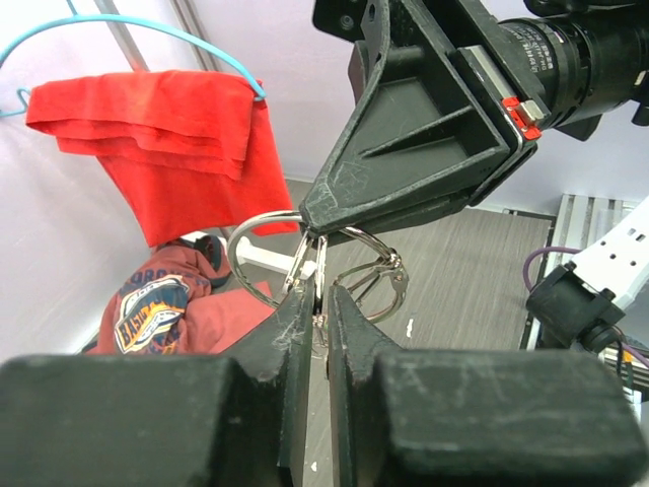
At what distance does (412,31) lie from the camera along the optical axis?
0.553ft

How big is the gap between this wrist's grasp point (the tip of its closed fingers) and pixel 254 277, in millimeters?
619

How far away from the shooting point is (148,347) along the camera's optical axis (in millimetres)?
612

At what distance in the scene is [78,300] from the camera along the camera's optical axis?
0.742 metres

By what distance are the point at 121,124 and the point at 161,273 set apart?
0.903ft

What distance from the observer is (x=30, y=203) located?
0.641m

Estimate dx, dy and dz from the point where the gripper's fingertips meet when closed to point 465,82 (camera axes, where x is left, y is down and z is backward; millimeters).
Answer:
(-59, -82, -9)

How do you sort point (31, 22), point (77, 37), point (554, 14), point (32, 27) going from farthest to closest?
point (77, 37) → point (31, 22) → point (32, 27) → point (554, 14)

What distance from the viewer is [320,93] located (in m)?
0.798

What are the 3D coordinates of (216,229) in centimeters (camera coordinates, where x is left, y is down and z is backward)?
(22.9, -3.3, -84.1)

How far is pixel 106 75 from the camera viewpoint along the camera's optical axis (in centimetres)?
52.2

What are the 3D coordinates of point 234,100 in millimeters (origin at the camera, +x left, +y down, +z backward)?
(114, -183, -501)

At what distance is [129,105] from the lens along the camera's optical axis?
517mm

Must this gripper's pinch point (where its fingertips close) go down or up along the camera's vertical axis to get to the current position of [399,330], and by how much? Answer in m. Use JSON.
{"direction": "down", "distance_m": 0.112}

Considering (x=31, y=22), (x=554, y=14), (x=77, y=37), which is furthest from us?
(x=77, y=37)

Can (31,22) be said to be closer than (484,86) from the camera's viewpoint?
No

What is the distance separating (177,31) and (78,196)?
39.6 centimetres

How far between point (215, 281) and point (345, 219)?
2.115 ft

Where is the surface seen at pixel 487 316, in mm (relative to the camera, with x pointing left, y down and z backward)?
(-241, 105, -587)

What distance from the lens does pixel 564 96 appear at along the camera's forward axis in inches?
7.25

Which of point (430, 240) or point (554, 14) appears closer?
point (554, 14)

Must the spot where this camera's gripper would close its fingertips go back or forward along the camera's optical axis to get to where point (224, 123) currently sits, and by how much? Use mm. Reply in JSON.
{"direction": "forward", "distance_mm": 372}

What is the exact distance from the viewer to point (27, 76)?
59.4 centimetres

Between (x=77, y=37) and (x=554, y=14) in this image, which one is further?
(x=77, y=37)

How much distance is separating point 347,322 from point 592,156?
0.703 meters

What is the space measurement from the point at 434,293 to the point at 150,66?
682 millimetres

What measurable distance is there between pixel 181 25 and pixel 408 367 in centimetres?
94.1
